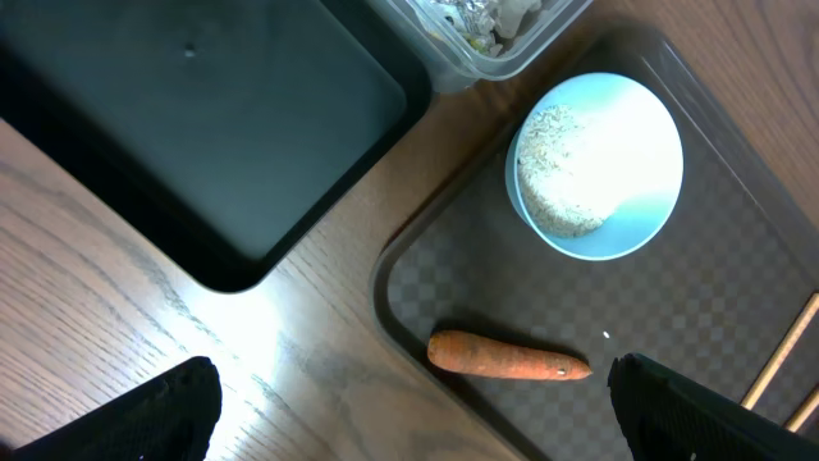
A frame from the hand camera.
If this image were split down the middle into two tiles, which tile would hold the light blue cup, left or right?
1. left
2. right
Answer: 2
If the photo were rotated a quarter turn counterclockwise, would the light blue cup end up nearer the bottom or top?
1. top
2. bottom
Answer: 1
